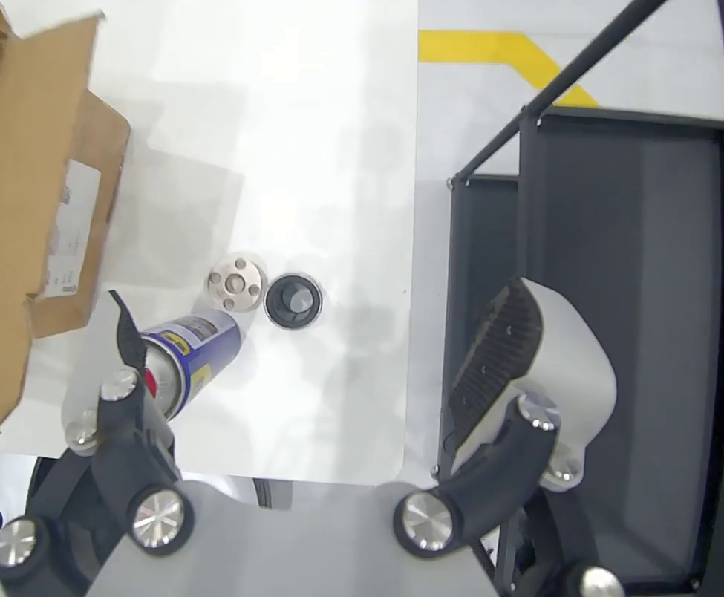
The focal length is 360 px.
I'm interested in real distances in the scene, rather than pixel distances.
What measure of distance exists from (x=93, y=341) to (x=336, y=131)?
0.338 meters

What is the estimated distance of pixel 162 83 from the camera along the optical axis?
0.349 m

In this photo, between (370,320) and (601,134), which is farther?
(601,134)

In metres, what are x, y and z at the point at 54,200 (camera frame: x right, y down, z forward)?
(-0.156, -0.049, 0.153)

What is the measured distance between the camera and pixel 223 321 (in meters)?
0.331

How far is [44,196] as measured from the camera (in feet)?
0.512

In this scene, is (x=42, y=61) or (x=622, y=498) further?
(x=622, y=498)

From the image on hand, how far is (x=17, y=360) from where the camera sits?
0.519 ft

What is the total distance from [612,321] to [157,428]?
69.6 centimetres

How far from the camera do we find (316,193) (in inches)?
14.44

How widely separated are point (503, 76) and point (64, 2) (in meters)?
1.031

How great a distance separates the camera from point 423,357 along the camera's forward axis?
979 mm

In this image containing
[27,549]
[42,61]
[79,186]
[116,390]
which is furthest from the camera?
[79,186]

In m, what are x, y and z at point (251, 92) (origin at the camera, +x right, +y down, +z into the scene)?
(-0.121, -0.224, 0.356)

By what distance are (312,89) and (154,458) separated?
38.8 cm

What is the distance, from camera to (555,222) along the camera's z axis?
59.7cm

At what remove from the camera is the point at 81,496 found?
0.068 meters

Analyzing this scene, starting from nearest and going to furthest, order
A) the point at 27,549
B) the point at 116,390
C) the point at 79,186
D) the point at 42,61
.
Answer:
the point at 27,549
the point at 116,390
the point at 42,61
the point at 79,186

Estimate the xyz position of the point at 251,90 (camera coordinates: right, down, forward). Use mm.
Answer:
(-121, -226, 356)

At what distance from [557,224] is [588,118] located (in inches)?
7.07

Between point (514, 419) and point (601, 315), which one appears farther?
point (601, 315)

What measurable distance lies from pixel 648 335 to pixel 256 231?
2.101 feet

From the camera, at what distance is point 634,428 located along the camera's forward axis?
62.1 cm
